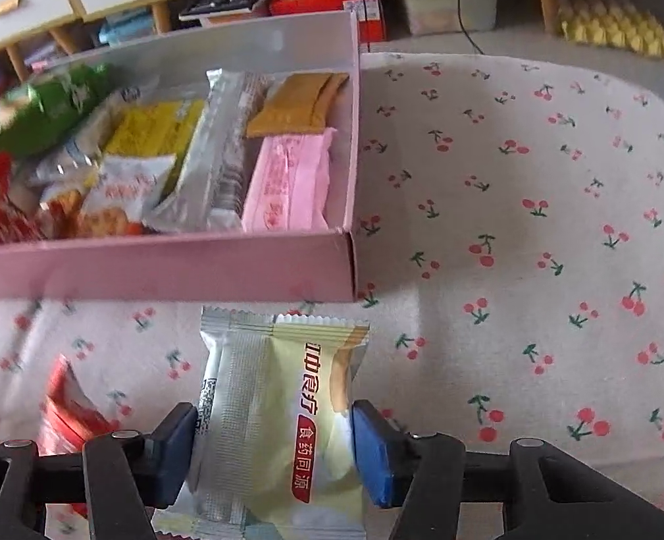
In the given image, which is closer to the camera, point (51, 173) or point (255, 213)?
point (255, 213)

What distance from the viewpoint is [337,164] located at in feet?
0.754

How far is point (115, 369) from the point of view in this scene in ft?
0.662

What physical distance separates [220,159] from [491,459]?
19.3 centimetres

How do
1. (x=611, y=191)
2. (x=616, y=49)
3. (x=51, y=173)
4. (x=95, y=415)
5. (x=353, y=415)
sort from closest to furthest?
(x=353, y=415)
(x=95, y=415)
(x=611, y=191)
(x=51, y=173)
(x=616, y=49)

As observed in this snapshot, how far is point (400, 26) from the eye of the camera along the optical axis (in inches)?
37.54

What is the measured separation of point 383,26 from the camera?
0.921 metres

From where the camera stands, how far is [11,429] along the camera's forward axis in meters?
0.186

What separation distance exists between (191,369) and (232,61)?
226mm

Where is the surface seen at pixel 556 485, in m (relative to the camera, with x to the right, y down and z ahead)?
(0.041, 0.037, 0.074)

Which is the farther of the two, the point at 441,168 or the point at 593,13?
the point at 593,13

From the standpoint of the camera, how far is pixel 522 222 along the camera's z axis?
22.4 cm

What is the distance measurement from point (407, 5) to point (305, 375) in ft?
3.174

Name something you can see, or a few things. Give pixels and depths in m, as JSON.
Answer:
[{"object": "pale-yellow crinkly plastic biscuit pouch", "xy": [281, 419], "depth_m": 0.126}]

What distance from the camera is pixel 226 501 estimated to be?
4.50 inches

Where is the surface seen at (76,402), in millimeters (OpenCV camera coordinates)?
(-98, 51, 166)

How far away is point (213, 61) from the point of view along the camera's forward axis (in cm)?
32.0

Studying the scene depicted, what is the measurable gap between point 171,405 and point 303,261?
8.0 cm
